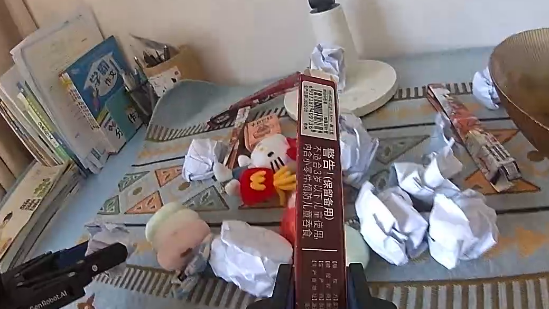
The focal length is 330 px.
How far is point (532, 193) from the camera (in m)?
0.230
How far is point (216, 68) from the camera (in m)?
0.561
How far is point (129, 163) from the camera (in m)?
0.517
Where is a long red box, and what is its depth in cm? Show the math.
Position in the image: (319, 217)
Opposite edges: (294, 265), (345, 265)
Size in the image = 345 - 294 = 51 px
Physical size ~ 1.9 cm
Depth = focal length * physical size / size in the image = 330 * 1.9 / 51 = 12.3 cm
